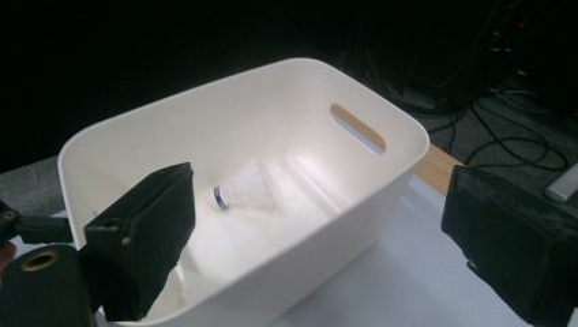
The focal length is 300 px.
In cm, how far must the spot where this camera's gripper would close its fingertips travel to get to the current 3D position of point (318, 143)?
26.8

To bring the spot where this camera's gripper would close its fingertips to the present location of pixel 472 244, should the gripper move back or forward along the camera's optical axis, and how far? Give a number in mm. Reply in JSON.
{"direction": "back", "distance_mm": 34}

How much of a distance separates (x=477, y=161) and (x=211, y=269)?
135.0 cm

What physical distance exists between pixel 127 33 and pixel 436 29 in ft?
3.911

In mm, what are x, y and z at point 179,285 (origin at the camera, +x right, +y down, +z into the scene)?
(-108, 121, 293)

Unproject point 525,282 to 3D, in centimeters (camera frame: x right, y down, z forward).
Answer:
(5.1, 2.6, 6.4)

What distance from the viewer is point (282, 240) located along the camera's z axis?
1.089 ft

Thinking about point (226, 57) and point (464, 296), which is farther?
point (226, 57)

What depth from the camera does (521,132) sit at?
142.0 cm

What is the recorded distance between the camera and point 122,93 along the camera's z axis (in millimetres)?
1112

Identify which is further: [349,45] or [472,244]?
[349,45]

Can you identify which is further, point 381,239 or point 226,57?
point 226,57

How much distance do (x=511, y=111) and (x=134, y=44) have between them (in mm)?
1785

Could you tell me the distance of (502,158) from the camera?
130.7 centimetres

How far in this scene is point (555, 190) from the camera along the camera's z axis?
1135mm

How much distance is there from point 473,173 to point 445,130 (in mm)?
1554

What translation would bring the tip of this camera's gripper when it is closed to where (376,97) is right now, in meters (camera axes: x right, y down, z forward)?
(0.074, -0.068, 0.165)

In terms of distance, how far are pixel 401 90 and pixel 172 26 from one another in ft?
3.484

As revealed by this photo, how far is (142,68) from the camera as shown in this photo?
1097 millimetres

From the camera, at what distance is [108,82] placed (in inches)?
41.79

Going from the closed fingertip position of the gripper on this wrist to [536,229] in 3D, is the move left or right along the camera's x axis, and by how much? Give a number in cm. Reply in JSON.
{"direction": "right", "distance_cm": 4.3}

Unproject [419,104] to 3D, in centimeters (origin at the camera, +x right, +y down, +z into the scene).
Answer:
(68.7, -31.0, 155.5)

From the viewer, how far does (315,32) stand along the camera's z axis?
4.643ft

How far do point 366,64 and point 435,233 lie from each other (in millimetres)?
1253

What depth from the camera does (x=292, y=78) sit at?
0.335 meters

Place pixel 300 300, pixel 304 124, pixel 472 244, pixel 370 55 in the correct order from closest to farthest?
1. pixel 472 244
2. pixel 300 300
3. pixel 304 124
4. pixel 370 55

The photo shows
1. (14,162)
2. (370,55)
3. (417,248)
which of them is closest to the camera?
(417,248)
